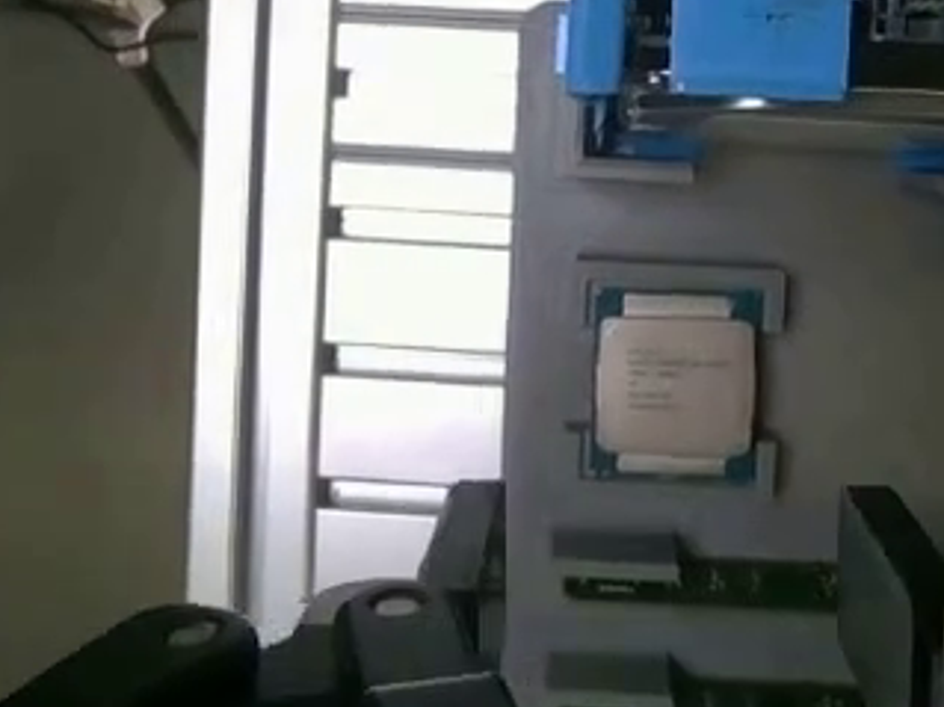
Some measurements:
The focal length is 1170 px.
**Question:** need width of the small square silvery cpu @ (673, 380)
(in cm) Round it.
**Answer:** 4 centimetres.

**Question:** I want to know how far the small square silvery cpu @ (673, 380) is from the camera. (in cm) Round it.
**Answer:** 31 centimetres.

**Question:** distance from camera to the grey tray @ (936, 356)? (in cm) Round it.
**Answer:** 32 centimetres.

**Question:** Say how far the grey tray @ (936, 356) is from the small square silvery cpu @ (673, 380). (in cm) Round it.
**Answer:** 8 centimetres.

